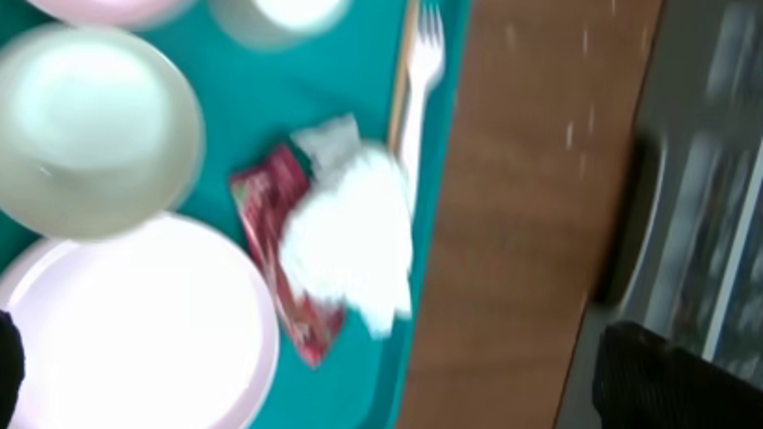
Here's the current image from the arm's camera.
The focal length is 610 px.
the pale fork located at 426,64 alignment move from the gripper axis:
right by 7.9cm; down by 7.1cm
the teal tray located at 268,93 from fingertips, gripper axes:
left by 2.8cm; down by 8.2cm; forward by 29.8cm
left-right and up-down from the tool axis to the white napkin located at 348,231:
right by 2.4cm; down by 15.8cm
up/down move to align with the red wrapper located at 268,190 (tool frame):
down by 13.4cm
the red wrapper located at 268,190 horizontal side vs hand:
left
